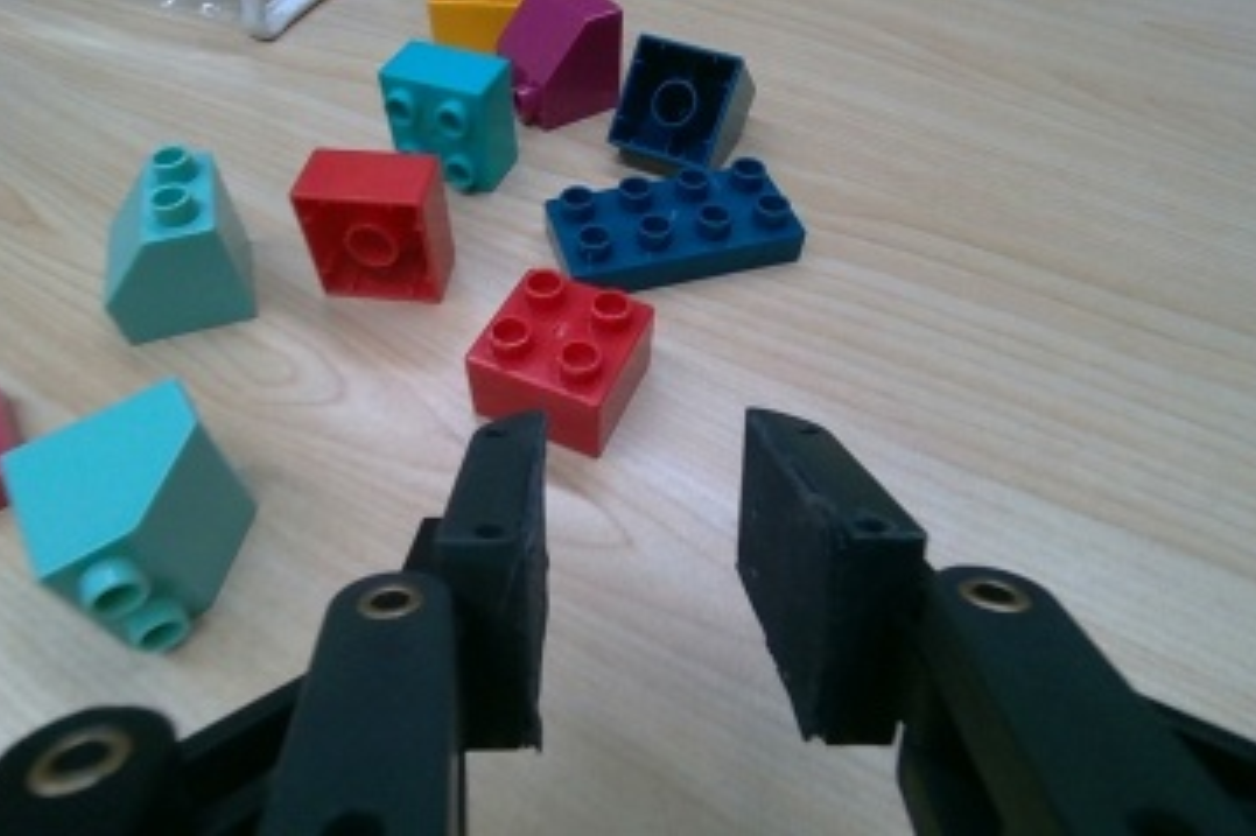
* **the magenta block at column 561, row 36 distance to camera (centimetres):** 22.7
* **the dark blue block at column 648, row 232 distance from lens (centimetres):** 19.1
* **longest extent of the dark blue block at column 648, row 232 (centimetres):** 6.3
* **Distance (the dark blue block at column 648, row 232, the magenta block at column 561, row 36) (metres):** 0.080
